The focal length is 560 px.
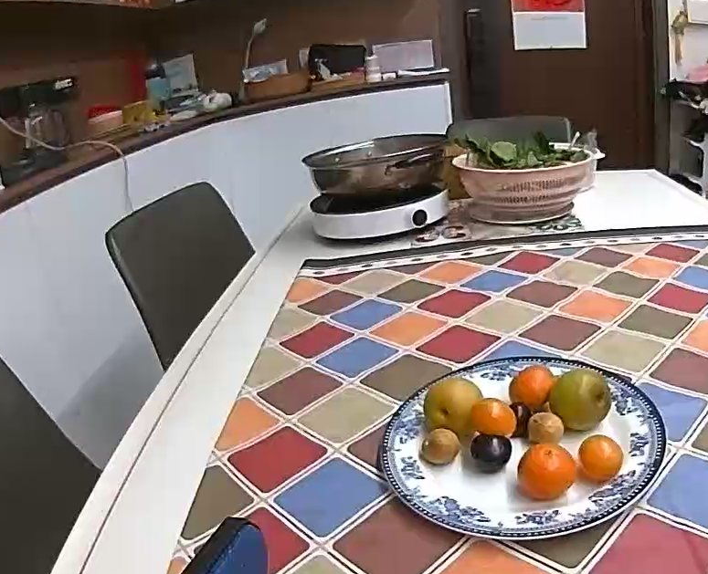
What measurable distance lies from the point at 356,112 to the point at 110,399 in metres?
1.342

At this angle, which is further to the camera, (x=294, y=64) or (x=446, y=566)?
(x=294, y=64)

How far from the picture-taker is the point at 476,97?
2410 mm

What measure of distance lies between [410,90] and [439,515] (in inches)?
74.58

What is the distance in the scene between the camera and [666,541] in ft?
0.937

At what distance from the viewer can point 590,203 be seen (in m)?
1.002

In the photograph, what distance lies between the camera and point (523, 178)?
0.852 m

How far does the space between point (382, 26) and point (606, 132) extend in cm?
114.0

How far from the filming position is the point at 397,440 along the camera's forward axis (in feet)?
1.415

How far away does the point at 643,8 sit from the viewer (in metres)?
2.089

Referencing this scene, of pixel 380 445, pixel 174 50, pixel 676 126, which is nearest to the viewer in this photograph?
pixel 380 445

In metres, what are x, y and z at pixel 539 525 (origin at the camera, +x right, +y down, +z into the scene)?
(0.113, 0.150, 0.316)

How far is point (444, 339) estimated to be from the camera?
59.3cm

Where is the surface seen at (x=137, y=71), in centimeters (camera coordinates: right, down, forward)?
(-99.5, -95.0, 223.4)

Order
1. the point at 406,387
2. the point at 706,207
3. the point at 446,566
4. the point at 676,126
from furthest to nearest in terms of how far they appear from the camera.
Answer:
the point at 676,126 → the point at 706,207 → the point at 406,387 → the point at 446,566

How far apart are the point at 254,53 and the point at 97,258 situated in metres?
1.353

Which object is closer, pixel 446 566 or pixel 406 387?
pixel 446 566

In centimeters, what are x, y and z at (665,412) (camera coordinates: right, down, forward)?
(25.5, 10.1, 40.4)

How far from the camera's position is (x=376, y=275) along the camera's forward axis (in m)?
0.811

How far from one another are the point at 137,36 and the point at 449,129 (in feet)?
5.124

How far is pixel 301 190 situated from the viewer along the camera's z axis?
218.9cm

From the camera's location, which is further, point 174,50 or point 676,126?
point 174,50

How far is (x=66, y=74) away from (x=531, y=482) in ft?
6.679
